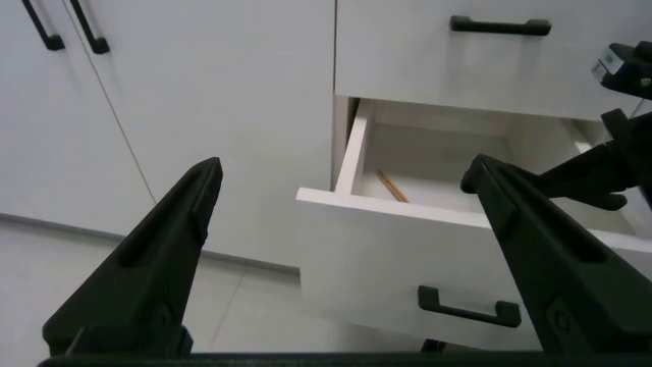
<question>I'd like to know how much farther the surface at x=645, y=165 is than the surface at x=520, y=186 from where the camera is. (in cm) A rough figure will do. Format: JSON</question>
<answer>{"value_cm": 15}</answer>
<question>Can you tell me whether the surface at x=431, y=62 or the surface at x=44, y=128 is closer to the camera? Format: JSON</question>
<answer>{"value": "surface at x=431, y=62"}</answer>
<question>From where this photo was taken, how far away is the surface at x=478, y=260? (in cm) A rough figure will do. Format: JSON</question>
<answer>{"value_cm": 31}</answer>
<question>Determine whether the surface at x=469, y=90 or the surface at x=427, y=108 is closer to the camera. Format: JSON</question>
<answer>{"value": "surface at x=469, y=90"}</answer>
<question>Next, the distance between the surface at x=478, y=260 and the surface at x=469, y=90. (in cm) A rough figure will do. Format: JSON</question>
<answer>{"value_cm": 23}</answer>
